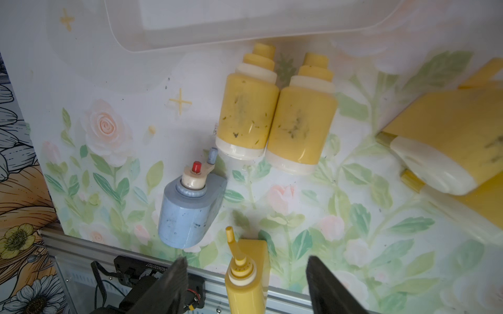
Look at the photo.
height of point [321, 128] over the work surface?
Point [321, 128] is 0.077 m above the work surface.
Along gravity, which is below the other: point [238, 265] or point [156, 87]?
Of point [238, 265] and point [156, 87], point [156, 87] is lower.
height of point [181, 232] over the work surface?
Relative to the work surface, the height of point [181, 232] is 0.084 m.
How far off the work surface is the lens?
The camera is 0.224 m above the work surface.
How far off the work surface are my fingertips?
The tool tip's height over the work surface is 0.153 m.
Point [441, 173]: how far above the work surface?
Relative to the work surface, the height of point [441, 173] is 0.085 m.
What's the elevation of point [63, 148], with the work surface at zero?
Point [63, 148] is 0.000 m above the work surface.
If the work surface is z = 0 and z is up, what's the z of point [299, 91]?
Measured up from the work surface, point [299, 91] is at 0.077 m.
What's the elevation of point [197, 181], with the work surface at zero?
Point [197, 181] is 0.062 m above the work surface.
